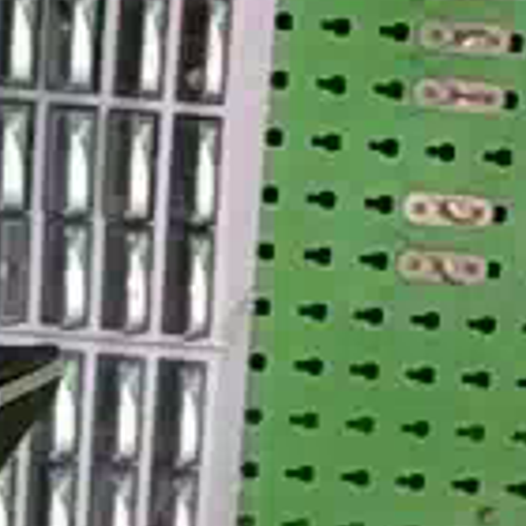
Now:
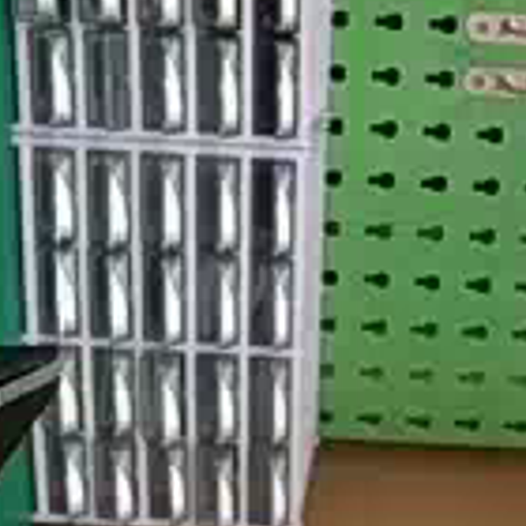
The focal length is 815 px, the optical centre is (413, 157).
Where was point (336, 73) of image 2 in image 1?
[263, 251]
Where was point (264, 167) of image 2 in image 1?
[172, 369]
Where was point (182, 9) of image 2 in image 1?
[90, 197]
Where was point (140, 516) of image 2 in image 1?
out of view
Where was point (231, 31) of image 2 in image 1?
[142, 223]
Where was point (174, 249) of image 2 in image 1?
[66, 458]
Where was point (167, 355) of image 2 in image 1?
out of view
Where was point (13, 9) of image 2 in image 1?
out of view
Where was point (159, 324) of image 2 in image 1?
out of view
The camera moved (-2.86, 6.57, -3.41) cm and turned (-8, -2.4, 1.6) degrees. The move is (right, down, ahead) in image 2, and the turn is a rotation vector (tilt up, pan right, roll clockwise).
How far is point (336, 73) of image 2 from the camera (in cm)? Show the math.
Match in image 1: (263, 251)
Lens distortion: small
With the camera's turn undone = (263, 251) rotated by (8, 2.4, -1.6) degrees = (300, 140)
Parallax in y = 140 − 73 = 67 px
Pixels from centre = 140 − 157 = -17 px
Depth = (focal length × move down − pixels from centre × move ahead) / parallax = (815 × 6.57 − (-17) × (-3.41)) / 67 = (5354.55 − 57.97) / 67 = 5296.58 / 67 = 79.1 cm
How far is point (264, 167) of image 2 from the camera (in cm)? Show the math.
Match in image 1: (172, 369)
Lens distortion: small
With the camera's turn undone = (172, 369) rotated by (8, 2.4, -1.6) degrees = (219, 255)
Parallax in y = 255 − 167 = 88 px
Pixels from centre = 255 − 157 = 98 px
Depth = (focal length × move down − pixels from centre × move ahead) / parallax = (815 × 6.57 − 98 × (-3.41)) / 88 = (5354.55 − (-334.18)) / 88 = 5688.73 / 88 = 64.6 cm
